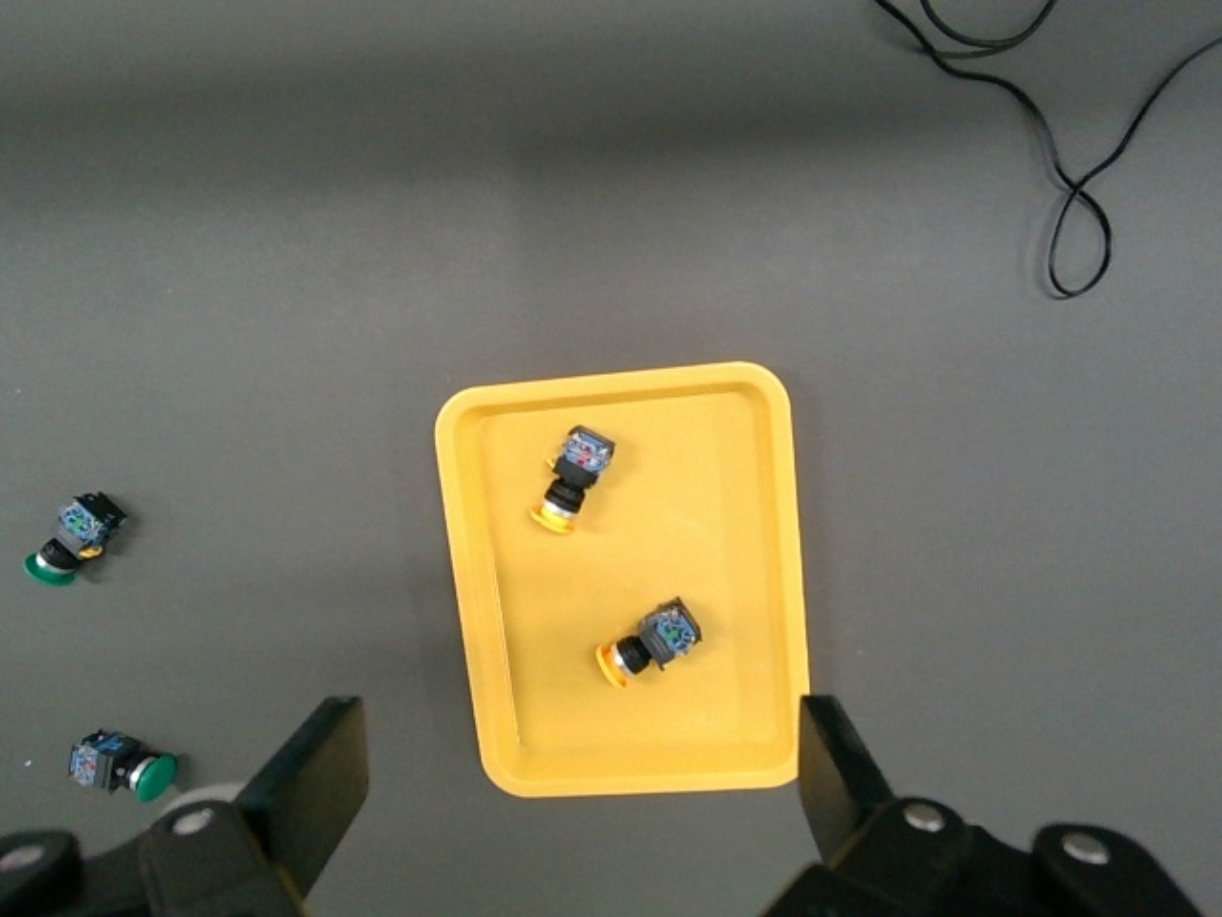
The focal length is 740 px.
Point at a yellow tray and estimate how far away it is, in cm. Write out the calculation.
Position in the image: (690, 516)
Edges: (608, 376), (646, 792)
Span in pixels = √((646 - 608)² + (792 - 376)²) = 418 px
Physical span ≈ 33.5 cm
Distance from the camera = focal length · physical span / span in pixels = 740 · 33.5 / 418 = 59.3 cm
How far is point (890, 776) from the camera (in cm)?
60.1
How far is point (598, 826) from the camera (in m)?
0.63
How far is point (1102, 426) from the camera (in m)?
0.54
